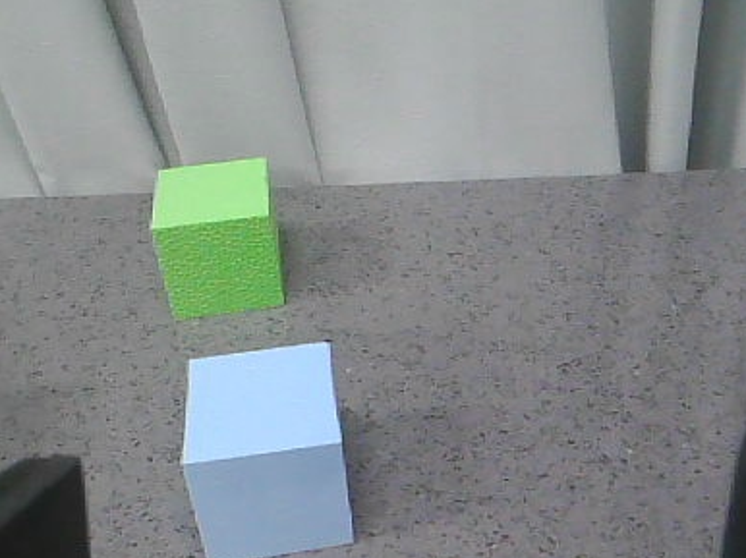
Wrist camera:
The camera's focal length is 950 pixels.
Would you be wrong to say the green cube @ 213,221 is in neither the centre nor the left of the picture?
yes
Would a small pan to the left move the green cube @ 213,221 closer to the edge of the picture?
no
